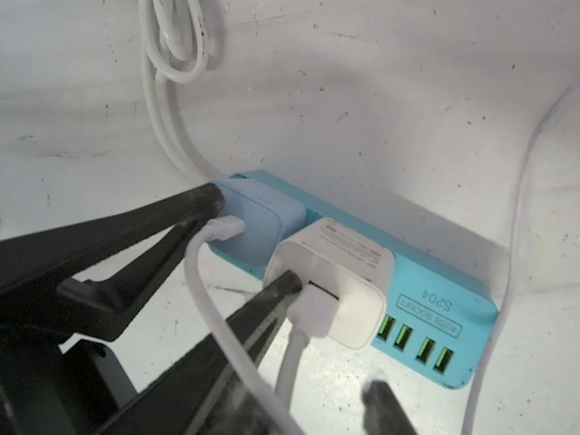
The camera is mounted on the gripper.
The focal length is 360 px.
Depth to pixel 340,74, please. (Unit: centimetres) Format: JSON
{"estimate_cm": 20.7}

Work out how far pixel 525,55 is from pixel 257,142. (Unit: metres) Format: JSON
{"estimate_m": 0.156}

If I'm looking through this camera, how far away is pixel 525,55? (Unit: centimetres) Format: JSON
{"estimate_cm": 17.4}

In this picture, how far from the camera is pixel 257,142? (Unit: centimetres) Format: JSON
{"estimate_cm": 22.9}

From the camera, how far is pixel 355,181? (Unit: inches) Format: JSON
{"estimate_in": 8.3}

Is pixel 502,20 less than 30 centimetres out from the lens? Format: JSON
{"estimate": true}

